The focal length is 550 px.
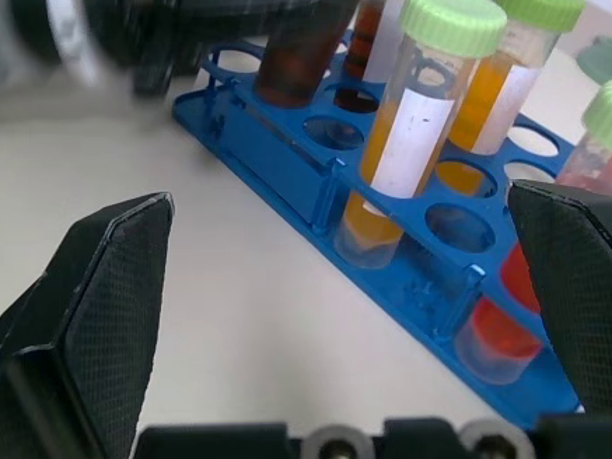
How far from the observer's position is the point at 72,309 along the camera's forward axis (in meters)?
0.065

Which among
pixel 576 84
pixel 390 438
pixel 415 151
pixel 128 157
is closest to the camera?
pixel 390 438

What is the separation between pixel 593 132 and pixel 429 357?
106 millimetres

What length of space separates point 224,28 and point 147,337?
0.536 ft

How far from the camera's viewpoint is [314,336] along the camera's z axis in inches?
8.52

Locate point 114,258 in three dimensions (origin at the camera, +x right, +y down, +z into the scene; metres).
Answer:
(-0.026, 0.004, 0.076)

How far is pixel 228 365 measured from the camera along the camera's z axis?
0.649 feet

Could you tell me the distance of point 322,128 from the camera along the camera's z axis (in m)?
0.257

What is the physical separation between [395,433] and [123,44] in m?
0.207

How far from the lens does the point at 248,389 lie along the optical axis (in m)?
0.193

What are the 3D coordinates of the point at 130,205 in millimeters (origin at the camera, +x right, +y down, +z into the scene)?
(-29, -4, 90)

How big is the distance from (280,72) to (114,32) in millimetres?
70

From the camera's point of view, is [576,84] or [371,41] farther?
[576,84]

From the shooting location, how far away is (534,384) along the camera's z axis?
0.721ft

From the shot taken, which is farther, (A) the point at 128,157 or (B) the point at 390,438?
(A) the point at 128,157

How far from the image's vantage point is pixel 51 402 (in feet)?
0.208

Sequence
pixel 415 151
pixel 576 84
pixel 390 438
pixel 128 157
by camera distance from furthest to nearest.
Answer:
pixel 576 84 → pixel 128 157 → pixel 415 151 → pixel 390 438

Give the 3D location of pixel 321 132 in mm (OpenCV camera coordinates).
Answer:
(7, -45, 256)

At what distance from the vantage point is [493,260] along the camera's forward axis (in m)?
0.205

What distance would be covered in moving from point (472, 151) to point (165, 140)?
15.2 centimetres

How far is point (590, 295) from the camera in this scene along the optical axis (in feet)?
0.255

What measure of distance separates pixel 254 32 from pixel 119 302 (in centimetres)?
17.1

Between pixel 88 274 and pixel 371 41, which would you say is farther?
pixel 371 41
